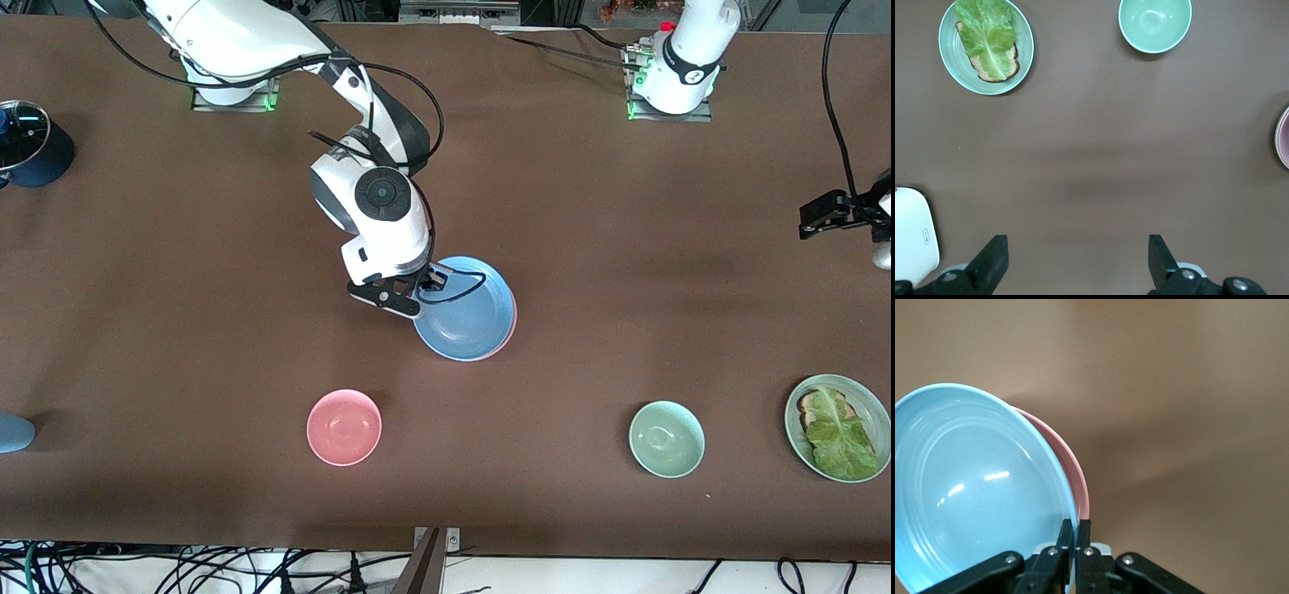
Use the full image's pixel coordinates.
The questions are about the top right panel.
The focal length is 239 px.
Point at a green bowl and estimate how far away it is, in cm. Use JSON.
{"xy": [1155, 23], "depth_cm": 48.4}
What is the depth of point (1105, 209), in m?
0.58
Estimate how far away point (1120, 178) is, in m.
0.56
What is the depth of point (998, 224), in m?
0.60
